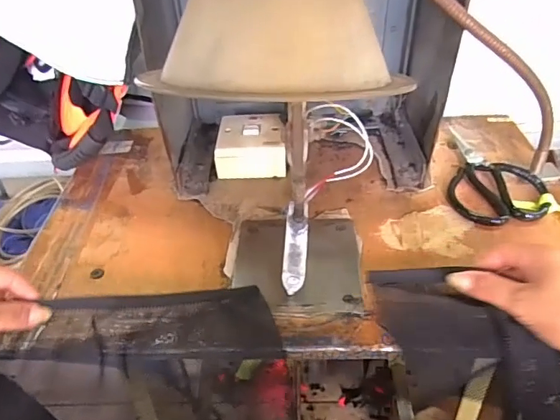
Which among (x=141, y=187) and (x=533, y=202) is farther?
(x=141, y=187)

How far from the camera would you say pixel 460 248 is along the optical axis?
0.486 meters

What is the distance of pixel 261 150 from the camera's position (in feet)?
1.900

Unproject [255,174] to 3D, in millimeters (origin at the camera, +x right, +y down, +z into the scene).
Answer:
(-30, -43, 584)

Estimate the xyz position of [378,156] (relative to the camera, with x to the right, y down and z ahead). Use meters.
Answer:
(0.126, -0.068, 0.612)

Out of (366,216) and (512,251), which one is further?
(366,216)

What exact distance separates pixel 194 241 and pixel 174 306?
0.099 m

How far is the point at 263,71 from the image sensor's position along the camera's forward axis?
320 mm

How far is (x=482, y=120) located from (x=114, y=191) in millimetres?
517

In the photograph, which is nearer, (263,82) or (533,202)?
(263,82)

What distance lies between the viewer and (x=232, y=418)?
3.600 ft

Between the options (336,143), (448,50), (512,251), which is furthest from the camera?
(336,143)

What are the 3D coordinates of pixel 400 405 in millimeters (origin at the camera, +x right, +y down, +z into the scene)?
(247, 402, 953)

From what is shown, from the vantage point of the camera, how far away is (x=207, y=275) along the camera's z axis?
1.554 feet

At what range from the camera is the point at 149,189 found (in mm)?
597

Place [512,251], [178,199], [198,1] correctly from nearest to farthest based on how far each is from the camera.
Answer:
[198,1] < [512,251] < [178,199]

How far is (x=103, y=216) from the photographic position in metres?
0.556

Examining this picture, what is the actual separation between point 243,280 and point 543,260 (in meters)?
0.260

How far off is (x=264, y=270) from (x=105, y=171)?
297 millimetres

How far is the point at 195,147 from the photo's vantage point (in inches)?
25.55

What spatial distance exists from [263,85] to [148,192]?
1.048 ft

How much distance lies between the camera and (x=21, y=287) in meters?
0.393

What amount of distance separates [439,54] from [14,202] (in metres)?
1.312
